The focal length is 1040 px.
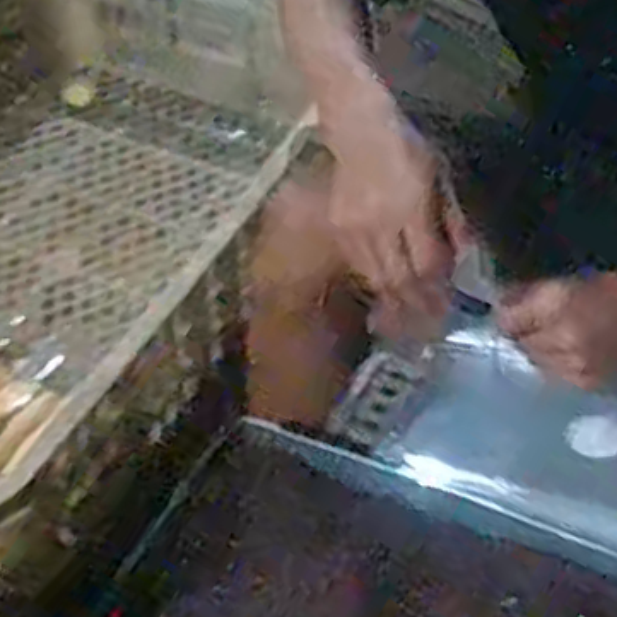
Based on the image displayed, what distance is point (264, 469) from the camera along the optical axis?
2.847ft

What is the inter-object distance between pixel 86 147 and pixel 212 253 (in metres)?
0.38

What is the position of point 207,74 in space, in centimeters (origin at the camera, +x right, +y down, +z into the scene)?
(-11.6, -27.1, 121.2)

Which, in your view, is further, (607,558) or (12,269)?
(12,269)

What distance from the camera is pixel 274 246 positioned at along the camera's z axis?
3.093 feet

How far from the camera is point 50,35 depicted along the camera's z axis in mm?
1204

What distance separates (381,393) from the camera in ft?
3.13

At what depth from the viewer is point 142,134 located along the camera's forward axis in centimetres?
117.3

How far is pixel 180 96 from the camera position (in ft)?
3.91

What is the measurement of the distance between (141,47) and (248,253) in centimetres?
42.8

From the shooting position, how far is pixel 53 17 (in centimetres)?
119.3

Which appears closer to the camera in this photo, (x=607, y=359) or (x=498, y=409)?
(x=607, y=359)

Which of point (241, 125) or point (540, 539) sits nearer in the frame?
point (540, 539)

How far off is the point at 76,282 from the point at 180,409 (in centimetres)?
20.2

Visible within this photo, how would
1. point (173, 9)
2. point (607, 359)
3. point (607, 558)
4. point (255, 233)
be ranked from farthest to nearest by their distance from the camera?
point (173, 9)
point (255, 233)
point (607, 558)
point (607, 359)

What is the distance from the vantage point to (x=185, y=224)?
109.0 cm

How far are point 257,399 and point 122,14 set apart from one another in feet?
1.67

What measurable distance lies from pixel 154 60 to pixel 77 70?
10.3cm

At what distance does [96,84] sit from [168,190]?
0.734 ft

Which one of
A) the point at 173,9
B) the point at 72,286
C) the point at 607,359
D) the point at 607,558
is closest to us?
the point at 607,359

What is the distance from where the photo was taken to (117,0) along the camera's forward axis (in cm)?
120.7

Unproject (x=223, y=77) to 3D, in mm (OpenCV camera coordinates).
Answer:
(-98, -268, 1215)

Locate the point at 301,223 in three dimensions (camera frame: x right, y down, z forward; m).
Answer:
(-0.006, -0.078, 0.947)
